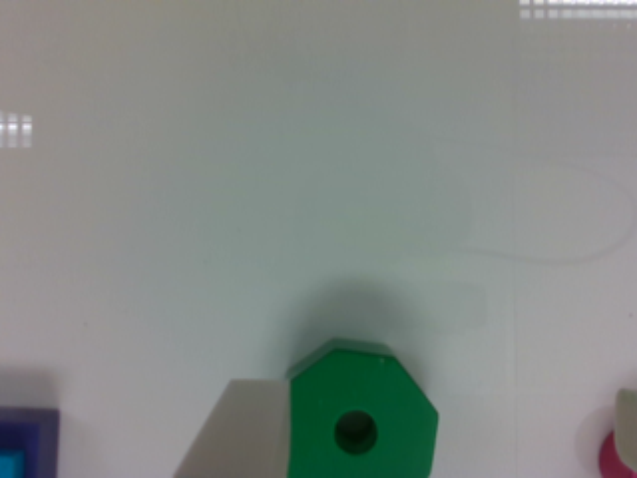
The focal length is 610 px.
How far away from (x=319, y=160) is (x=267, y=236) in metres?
0.038

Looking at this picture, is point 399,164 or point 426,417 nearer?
point 426,417

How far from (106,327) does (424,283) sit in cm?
13.3

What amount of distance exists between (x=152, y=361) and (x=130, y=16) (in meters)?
0.144

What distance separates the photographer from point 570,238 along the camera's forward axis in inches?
10.02

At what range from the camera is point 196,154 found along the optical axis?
0.837 ft

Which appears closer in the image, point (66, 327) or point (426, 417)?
point (426, 417)

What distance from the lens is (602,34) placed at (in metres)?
0.257

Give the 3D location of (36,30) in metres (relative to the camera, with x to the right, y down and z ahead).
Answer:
(-0.118, -0.086, 0.257)

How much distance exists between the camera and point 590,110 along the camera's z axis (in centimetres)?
25.6

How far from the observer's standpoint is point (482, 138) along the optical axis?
0.255 m

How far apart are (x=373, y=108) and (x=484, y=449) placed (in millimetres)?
148

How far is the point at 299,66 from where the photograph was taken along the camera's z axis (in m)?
0.256

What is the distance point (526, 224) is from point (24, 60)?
0.720ft

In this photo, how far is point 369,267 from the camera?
0.254m

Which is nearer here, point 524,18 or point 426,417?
point 426,417

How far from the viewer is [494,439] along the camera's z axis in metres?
0.253

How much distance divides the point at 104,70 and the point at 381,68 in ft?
0.378

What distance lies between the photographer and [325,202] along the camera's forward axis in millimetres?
255

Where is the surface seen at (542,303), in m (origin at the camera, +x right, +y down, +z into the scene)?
(0.092, 0.027, 0.254)

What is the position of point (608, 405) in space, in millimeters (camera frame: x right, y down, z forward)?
(119, 69, 253)
